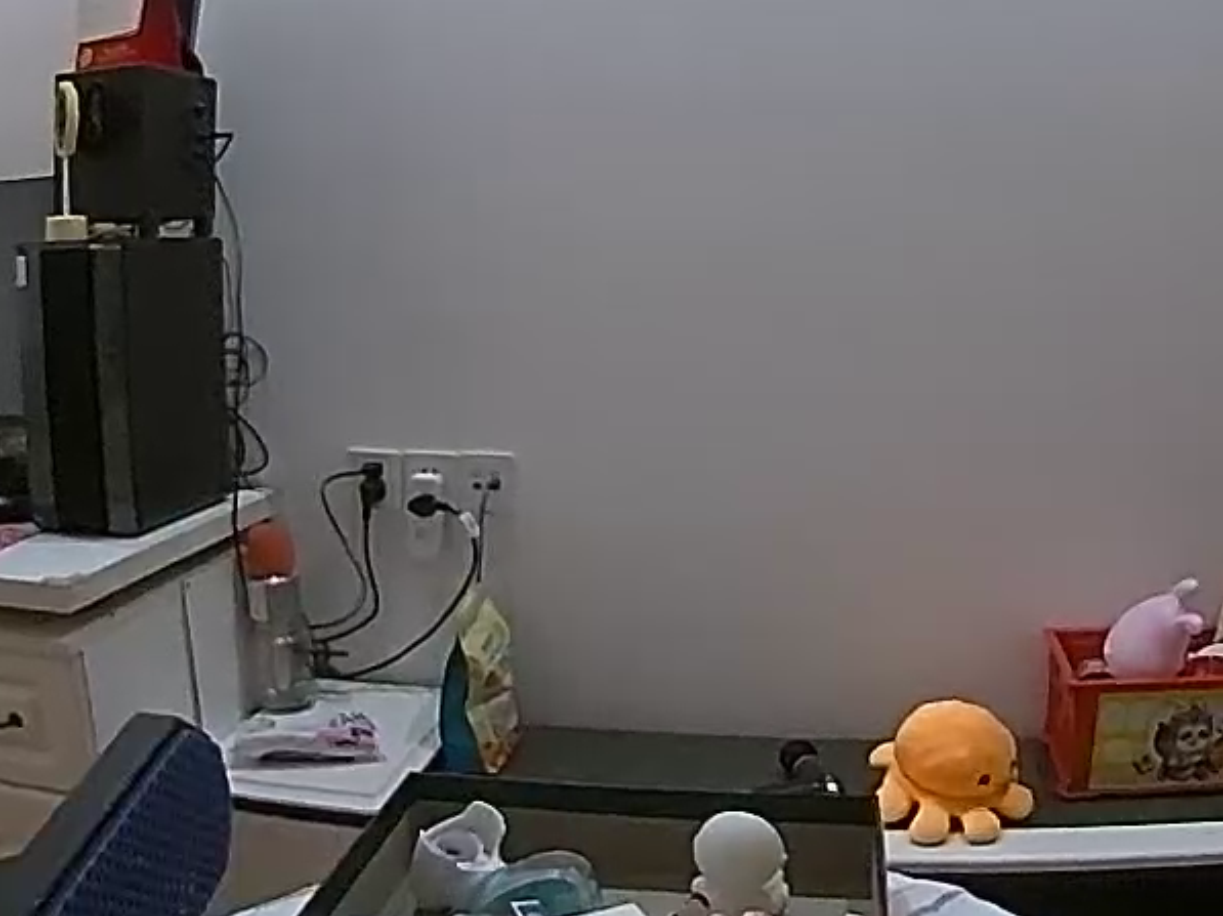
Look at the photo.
Where would you grab the orange plush toy, its right or left side, to pull it out toward the nearest side edge of the image? Right
Would you be wrong to say the orange plush toy is in neither the centre nor the right of the picture? Yes
